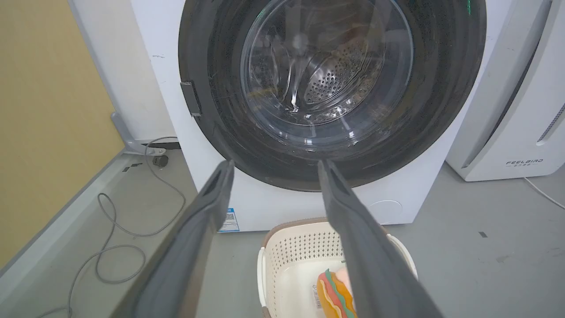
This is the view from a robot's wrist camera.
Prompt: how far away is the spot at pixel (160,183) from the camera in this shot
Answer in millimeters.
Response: About 910 mm.

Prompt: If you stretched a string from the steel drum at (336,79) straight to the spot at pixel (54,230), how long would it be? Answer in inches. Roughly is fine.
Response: About 39 in.

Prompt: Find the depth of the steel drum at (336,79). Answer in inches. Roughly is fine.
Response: About 17 in.

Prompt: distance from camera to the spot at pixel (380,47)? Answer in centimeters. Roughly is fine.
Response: About 38 cm.

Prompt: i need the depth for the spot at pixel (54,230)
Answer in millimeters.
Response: About 694 mm.

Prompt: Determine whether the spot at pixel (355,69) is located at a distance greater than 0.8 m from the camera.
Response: No.

